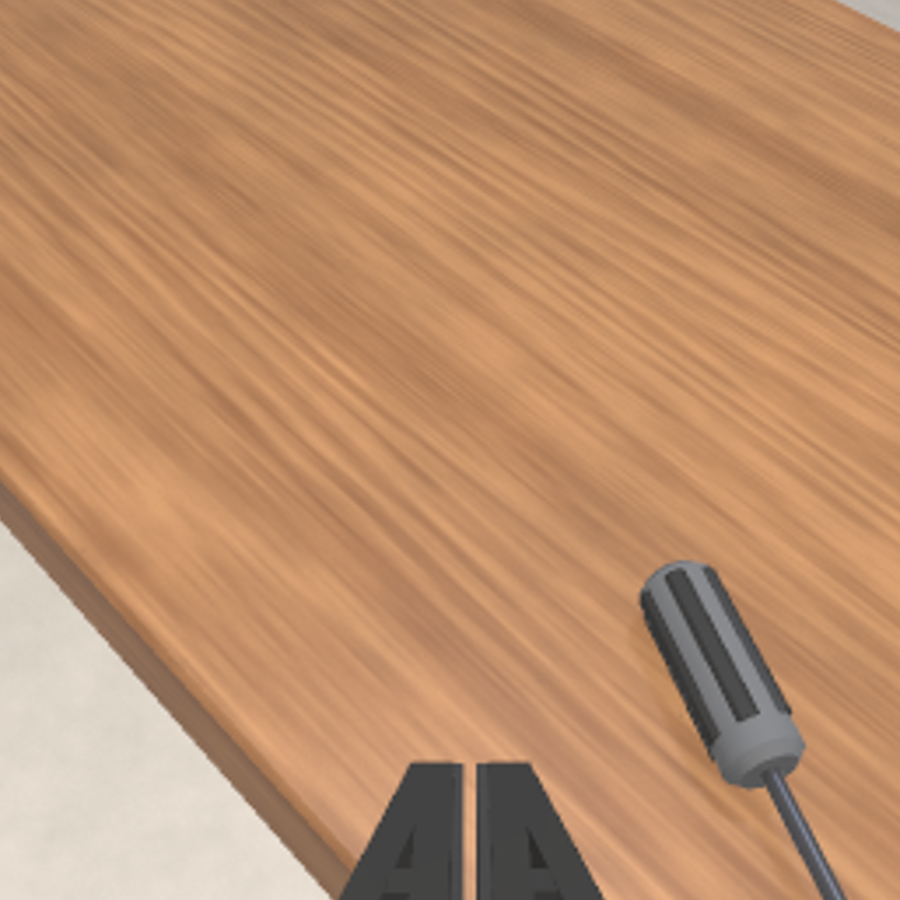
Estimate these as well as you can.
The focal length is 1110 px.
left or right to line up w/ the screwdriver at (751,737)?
right

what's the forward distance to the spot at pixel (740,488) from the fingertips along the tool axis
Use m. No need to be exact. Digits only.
0.23

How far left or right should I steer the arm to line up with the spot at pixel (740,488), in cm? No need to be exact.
right by 8

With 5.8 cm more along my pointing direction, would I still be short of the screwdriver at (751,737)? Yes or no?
yes

